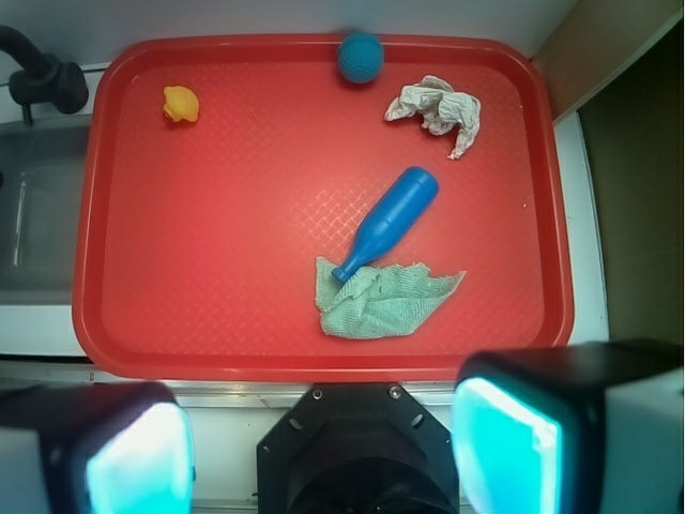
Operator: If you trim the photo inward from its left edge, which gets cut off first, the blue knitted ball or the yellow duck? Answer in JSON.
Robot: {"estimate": "the yellow duck"}
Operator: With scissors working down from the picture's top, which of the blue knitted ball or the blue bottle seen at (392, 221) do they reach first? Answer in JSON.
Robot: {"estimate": "the blue knitted ball"}
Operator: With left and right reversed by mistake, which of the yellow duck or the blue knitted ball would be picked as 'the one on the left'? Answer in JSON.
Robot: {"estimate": "the blue knitted ball"}
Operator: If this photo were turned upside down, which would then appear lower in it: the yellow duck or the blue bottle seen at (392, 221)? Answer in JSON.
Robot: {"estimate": "the yellow duck"}
